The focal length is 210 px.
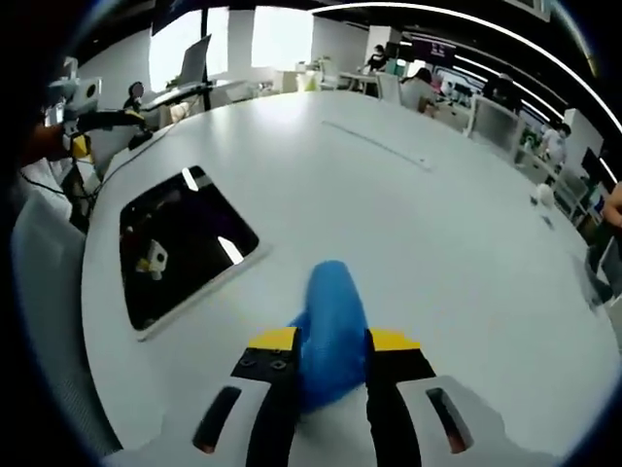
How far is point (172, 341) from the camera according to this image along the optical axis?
11.7 cm

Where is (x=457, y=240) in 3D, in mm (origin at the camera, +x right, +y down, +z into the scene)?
(168, 3, 216)

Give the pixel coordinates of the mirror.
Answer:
[186, 243]

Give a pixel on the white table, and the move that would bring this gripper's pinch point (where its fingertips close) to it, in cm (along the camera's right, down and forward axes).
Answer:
[428, 224], offset (11.9, -7.3, 10.2)

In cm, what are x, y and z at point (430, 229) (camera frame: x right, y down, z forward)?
(13.0, -1.1, 22.4)

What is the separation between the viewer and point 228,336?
130 mm

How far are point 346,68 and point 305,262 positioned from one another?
5.772 meters

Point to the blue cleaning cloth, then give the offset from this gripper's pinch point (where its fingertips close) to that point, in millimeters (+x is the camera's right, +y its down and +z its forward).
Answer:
(330, 320), offset (-6, -5, -8)

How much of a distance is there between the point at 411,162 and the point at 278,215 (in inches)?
10.89

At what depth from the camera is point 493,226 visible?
24.7 centimetres

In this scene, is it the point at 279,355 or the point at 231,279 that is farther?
the point at 231,279

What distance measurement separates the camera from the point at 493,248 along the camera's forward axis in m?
0.214

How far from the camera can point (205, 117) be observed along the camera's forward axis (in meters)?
0.522

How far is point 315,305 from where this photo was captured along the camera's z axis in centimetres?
13.7

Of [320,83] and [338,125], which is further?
[320,83]

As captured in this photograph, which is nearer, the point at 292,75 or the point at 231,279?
the point at 231,279

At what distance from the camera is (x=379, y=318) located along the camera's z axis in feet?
0.493

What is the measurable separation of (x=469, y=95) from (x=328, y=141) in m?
5.555

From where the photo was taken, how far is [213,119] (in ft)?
1.614

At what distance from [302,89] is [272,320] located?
16.256 feet
